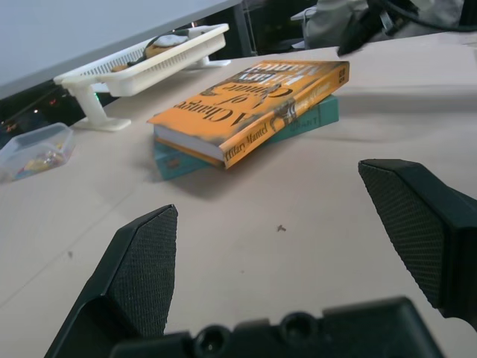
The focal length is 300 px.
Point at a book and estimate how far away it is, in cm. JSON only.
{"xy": [218, 126], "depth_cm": 31.4}
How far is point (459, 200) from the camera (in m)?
0.065
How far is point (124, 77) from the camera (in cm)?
52.4
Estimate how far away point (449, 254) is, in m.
0.062
